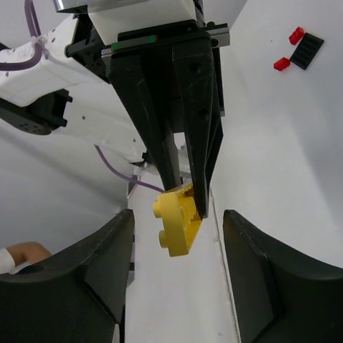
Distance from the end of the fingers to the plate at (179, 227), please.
1.1 cm
